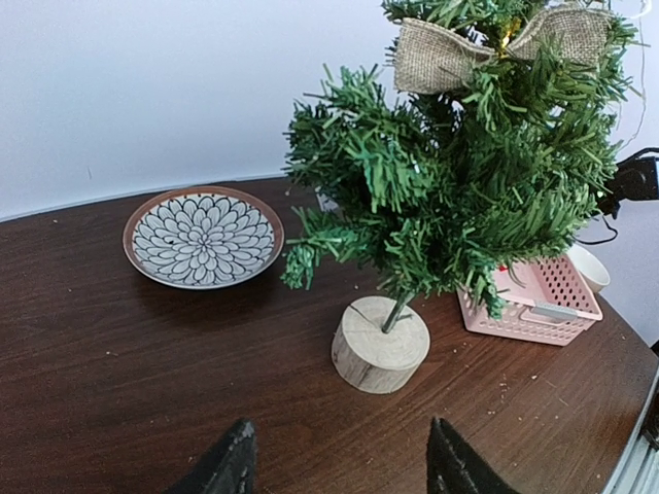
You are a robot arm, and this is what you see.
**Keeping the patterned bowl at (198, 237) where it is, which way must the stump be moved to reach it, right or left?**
left

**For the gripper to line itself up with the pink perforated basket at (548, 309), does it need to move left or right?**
right

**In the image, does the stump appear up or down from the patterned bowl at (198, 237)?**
down

